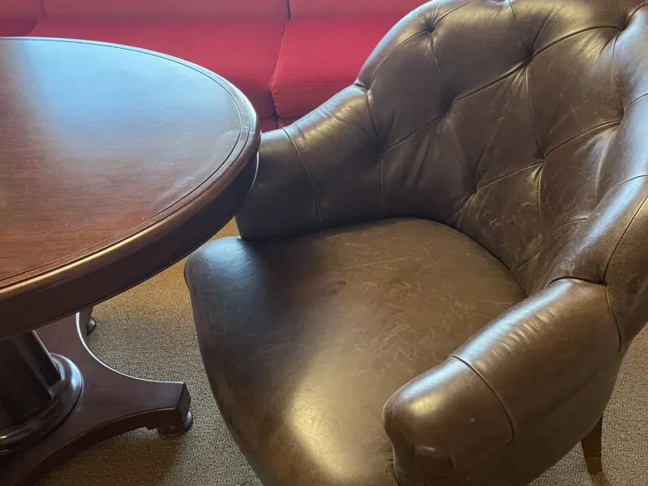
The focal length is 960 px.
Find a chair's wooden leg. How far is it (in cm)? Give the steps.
Pixel: (592, 449)
Endpoints: (591, 474), (598, 419)
Span in pixels = sqrt((598 - 591)^2 + (474 - 419)^2) = 55 px
Actual span: about 8.9 cm
Distance = focal length * actual span / span in pixels = 960 * 8.9 / 55 = 155.3 cm
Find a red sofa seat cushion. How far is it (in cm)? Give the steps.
Pixel: (194, 45)
Endpoints: (42, 21), (275, 59)
Span in pixels = sqrt((275 - 42)^2 + (59 - 21)^2) = 236 px
Actual span: about 51.4 cm
Distance = focal length * actual span / span in pixels = 960 * 51.4 / 236 = 209.1 cm
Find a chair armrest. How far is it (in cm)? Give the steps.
Pixel: (502, 382)
Endpoints: (395, 460), (607, 305)
Span in pixels = sqrt((607 - 395)^2 + (460 - 305)^2) = 263 px
Actual span: about 28.9 cm
Distance = focal length * actual span / span in pixels = 960 * 28.9 / 263 = 105.5 cm
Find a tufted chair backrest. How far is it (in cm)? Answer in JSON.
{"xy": [532, 137], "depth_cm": 136.9}
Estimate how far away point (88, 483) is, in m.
1.565
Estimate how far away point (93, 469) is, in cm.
158.6
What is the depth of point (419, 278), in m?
1.378
